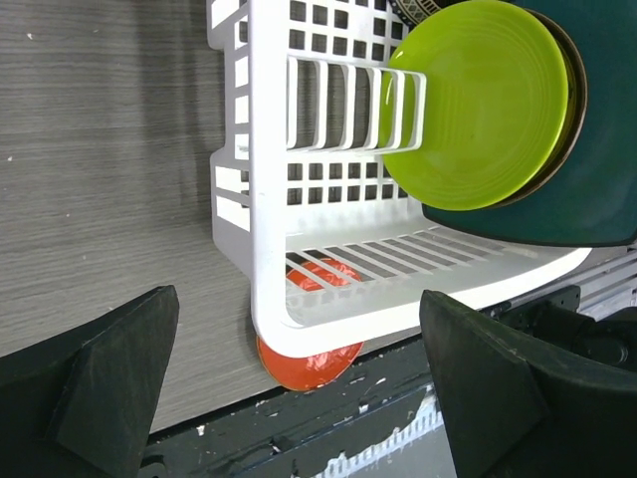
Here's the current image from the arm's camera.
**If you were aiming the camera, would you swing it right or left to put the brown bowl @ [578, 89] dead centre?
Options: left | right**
right

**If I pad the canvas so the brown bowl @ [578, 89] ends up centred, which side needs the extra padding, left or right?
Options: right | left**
right

